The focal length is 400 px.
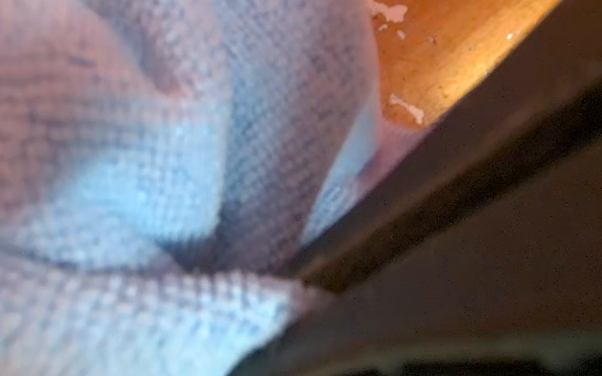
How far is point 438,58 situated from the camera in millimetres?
158

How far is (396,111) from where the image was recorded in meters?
0.144

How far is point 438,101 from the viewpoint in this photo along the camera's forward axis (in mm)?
154

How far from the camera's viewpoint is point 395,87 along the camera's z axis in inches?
5.75

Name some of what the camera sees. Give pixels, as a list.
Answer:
- blue cloth [24, 176]

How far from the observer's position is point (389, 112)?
0.467 feet

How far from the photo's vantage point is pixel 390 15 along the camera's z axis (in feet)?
0.496
